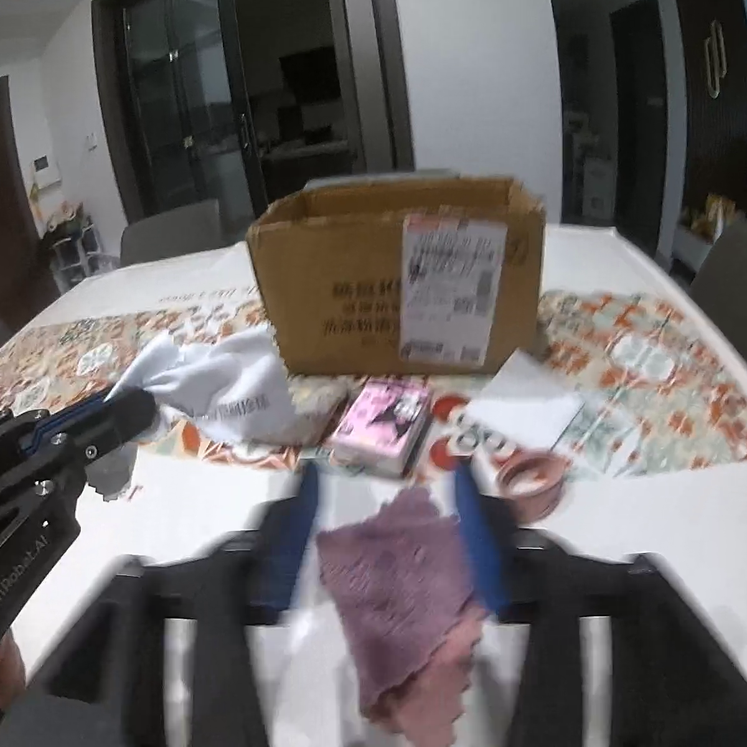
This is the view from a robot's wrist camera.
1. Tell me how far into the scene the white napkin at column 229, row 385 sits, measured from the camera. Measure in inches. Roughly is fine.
6 in
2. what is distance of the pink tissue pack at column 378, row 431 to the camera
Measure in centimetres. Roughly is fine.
26 cm
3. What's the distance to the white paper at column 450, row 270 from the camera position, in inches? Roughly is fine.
11 in
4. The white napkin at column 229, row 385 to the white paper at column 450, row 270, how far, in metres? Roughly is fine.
0.19 m
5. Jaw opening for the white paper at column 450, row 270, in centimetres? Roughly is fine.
7 cm
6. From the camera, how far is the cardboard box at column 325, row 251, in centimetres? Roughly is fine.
28 cm
